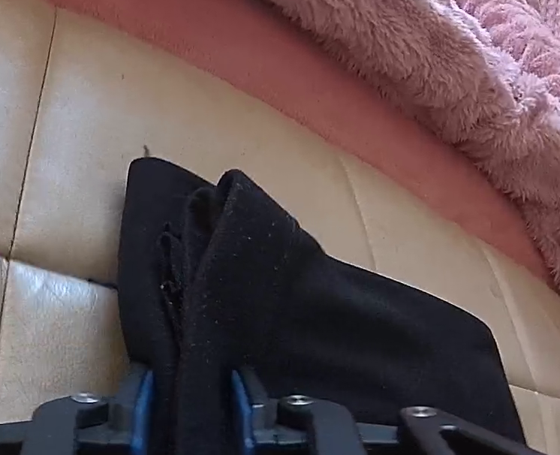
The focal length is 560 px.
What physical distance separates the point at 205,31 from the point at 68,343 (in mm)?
221

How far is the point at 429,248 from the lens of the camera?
0.395m

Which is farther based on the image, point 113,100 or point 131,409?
point 113,100

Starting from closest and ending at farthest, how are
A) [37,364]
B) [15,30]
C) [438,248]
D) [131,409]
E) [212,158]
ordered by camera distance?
[131,409] → [37,364] → [15,30] → [212,158] → [438,248]

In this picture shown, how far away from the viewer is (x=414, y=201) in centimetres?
42.0

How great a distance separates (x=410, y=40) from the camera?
0.412m

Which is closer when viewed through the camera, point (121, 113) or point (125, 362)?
point (125, 362)

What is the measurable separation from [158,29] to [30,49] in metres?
0.089

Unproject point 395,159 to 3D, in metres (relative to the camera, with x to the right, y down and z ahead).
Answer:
(0.092, -0.053, 0.430)

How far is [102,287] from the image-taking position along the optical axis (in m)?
0.189

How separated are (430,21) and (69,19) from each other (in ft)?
0.934

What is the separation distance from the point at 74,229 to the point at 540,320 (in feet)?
1.513

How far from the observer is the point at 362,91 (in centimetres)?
42.5

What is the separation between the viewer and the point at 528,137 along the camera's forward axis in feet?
1.763

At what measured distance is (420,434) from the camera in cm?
8.4

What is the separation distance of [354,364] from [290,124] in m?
0.190

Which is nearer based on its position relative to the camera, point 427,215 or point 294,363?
point 294,363

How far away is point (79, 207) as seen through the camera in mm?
200

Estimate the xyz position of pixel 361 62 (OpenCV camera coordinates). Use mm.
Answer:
(64, -124, 408)

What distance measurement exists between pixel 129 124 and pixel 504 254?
407 millimetres

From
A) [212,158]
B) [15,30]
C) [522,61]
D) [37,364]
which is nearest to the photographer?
[37,364]

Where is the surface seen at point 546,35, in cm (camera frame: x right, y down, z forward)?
(44.3, -30.6, 79.6)

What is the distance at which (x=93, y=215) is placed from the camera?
0.203 metres
